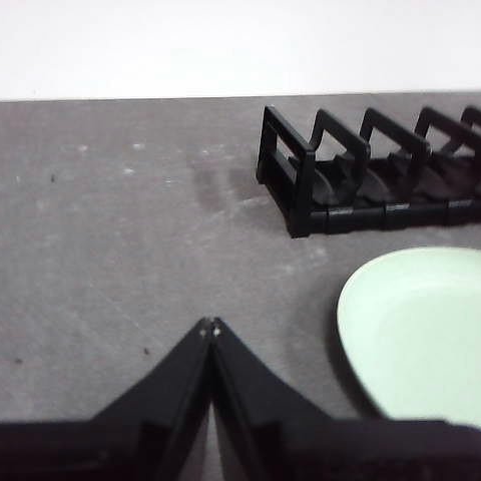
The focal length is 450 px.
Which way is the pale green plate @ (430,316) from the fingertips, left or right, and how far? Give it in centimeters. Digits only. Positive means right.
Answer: 14.8
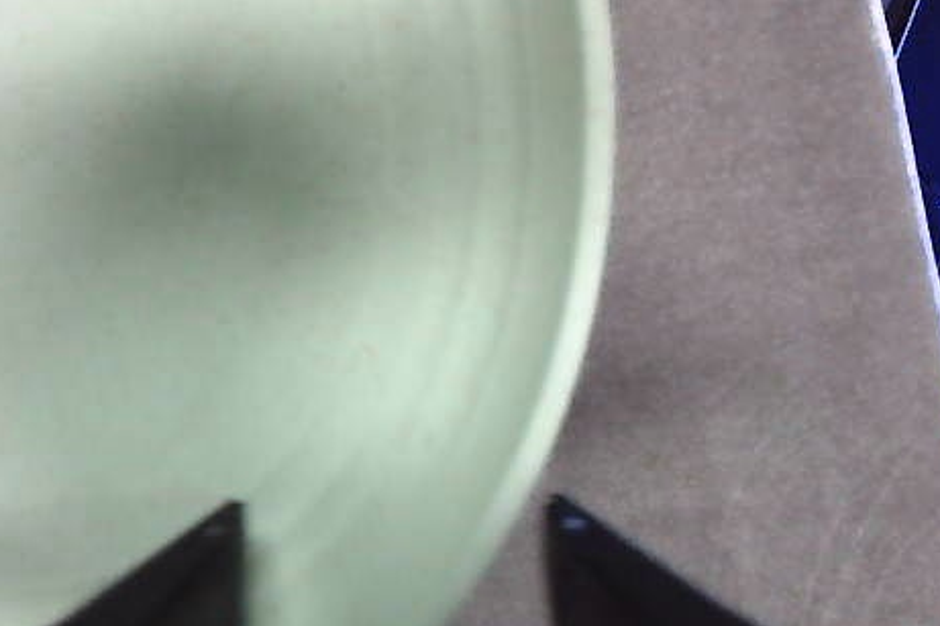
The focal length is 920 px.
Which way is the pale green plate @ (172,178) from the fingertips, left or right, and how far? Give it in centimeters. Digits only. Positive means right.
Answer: -4.0
